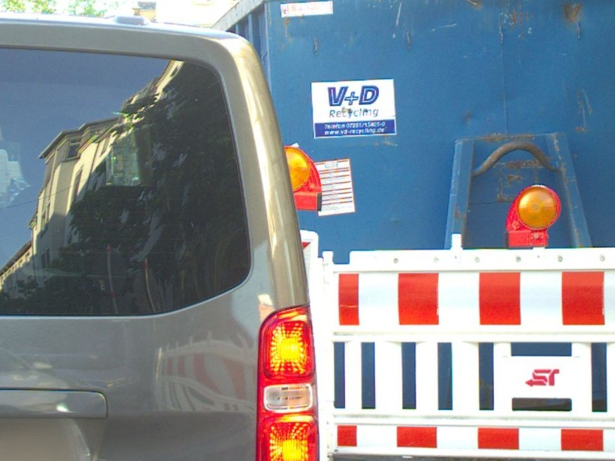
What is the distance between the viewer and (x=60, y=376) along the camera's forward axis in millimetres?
4961

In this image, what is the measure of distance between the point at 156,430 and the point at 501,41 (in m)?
7.60

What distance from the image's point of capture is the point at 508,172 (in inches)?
477

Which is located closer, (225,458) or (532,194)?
(225,458)

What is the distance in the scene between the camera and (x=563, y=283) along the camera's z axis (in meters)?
10.7

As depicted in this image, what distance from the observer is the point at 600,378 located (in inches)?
485

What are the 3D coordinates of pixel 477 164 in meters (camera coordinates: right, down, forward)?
(0.90, -0.35, 12.23)

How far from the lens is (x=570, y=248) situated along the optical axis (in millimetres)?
12377

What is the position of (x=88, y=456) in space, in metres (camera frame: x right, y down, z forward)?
(-0.48, 0.49, 5.01)

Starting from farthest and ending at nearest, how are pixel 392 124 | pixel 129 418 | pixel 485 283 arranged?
pixel 392 124, pixel 485 283, pixel 129 418

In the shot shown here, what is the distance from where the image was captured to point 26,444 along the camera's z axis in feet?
16.4

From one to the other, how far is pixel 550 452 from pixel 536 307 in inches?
26.7

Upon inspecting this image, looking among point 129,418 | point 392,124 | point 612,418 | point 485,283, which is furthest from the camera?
point 612,418

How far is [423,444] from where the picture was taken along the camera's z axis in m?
10.9

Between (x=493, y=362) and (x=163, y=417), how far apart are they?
752 centimetres

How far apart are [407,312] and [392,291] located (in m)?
0.12

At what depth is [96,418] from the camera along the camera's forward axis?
4.94 metres

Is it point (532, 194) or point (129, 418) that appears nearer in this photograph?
point (129, 418)

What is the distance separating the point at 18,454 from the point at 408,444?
20.0 feet

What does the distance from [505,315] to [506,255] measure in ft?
5.16

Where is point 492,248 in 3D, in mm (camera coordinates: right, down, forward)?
(1000, 96, 12333)

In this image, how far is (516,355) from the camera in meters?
12.4
